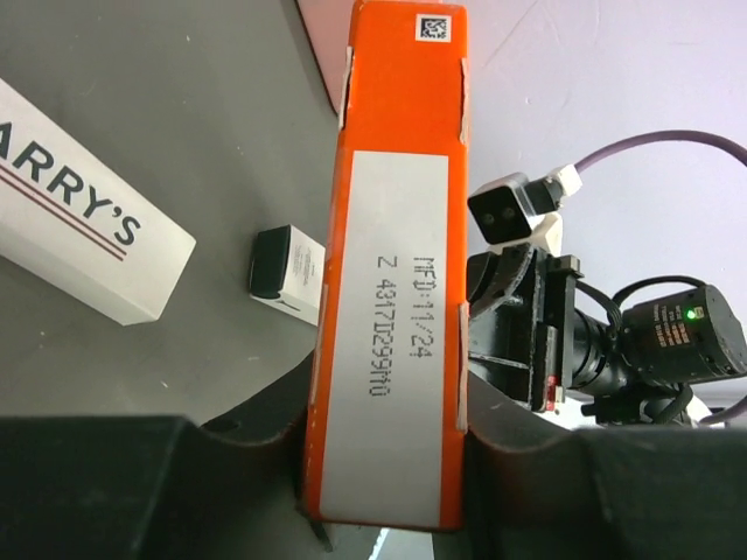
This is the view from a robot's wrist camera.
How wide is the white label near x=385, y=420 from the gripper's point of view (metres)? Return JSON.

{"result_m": 0.018}

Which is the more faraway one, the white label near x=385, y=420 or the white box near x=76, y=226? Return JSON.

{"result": "white box"}

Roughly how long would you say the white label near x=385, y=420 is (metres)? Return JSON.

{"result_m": 0.064}

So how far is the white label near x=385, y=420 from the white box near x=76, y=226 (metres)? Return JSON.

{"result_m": 0.211}

